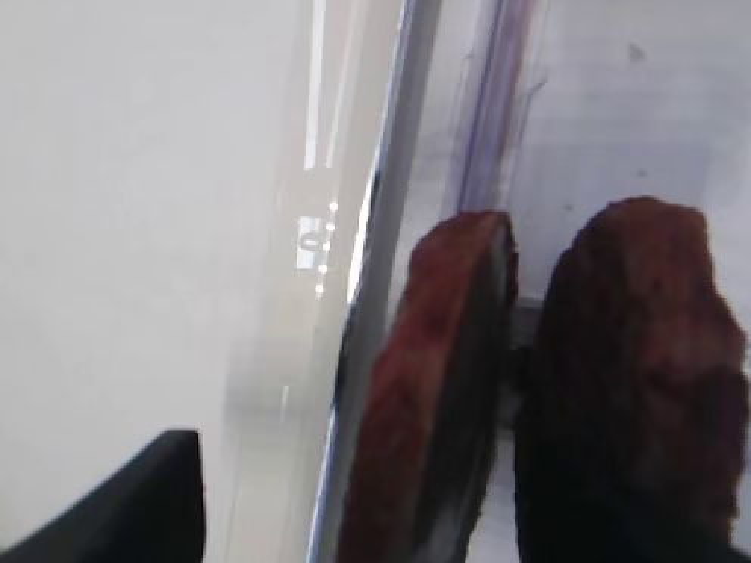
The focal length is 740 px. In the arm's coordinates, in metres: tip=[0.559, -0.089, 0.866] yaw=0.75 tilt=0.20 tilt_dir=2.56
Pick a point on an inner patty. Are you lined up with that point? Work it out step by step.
Inner patty: pixel (418, 439)
Spot straight below the gripper: (365, 477)
Offset right in the picture ≈ 0.009 m
Offset up in the picture ≈ 0.010 m
Picture right, in the arm's axes = (cos(yaw), sin(yaw)) = (cos(0.75), sin(0.75)) = (0.732, 0.682)
Picture up, in the arm's axes = (-sin(yaw), cos(yaw)) = (-0.682, 0.732)
Move = offset right × picture right + offset up × picture up = 0.009 × (0.732, 0.682) + 0.010 × (-0.682, 0.732) = (0.000, 0.013) m
New position = tip + move = (0.559, -0.089) + (0.000, 0.013) = (0.559, -0.076) m
Length of the move = √(0.000² + 0.013²) = 0.013 m
Lined up (within 0.02 m)? 0.013 < 0.02, so yes
